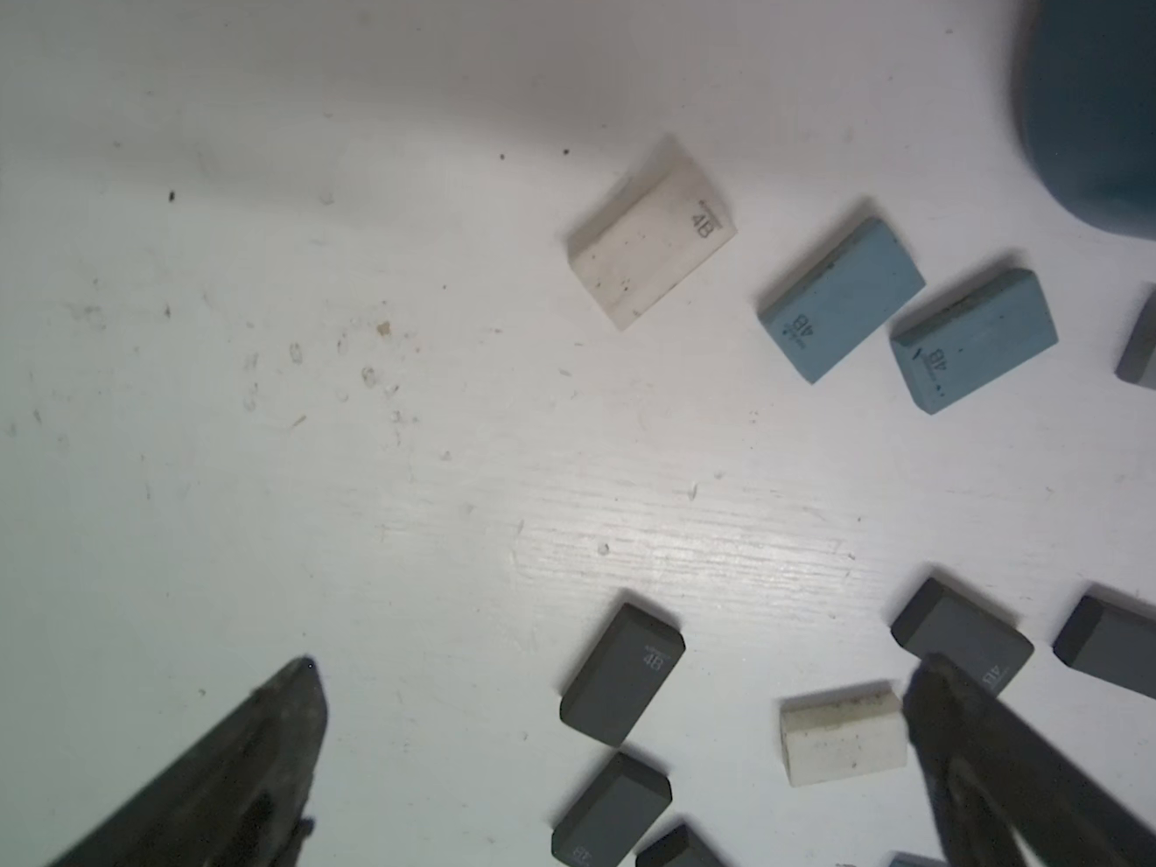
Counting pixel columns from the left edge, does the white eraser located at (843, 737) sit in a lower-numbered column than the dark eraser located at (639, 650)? no
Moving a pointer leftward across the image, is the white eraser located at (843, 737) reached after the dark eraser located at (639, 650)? no
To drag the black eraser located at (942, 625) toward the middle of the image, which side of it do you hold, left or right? left
